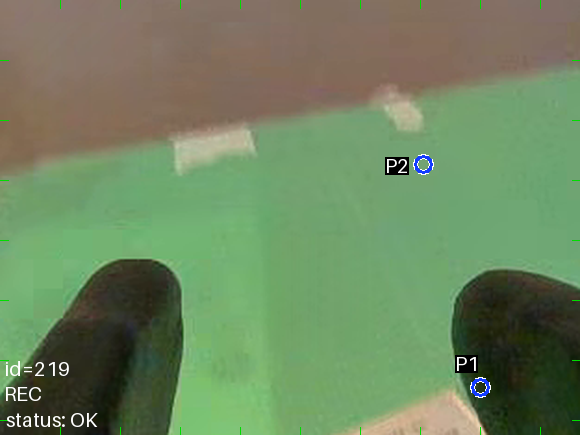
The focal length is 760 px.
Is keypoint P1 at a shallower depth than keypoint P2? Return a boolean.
True
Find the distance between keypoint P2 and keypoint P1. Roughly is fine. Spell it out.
Thirty-three centimetres.
